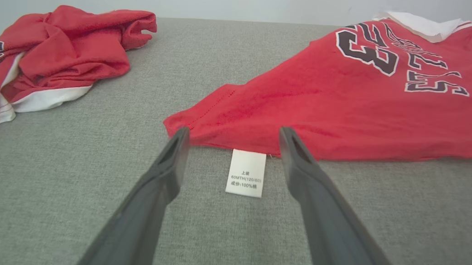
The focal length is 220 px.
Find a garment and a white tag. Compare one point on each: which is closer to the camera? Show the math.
Garment: pixel (29, 71), depth ≈ 20.5 cm
White tag: pixel (248, 161), depth ≈ 17.4 cm
Comparison: 17.4 < 20.5
Answer: white tag
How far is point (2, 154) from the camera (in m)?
0.180
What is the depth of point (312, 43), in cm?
23.9
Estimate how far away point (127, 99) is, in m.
0.222
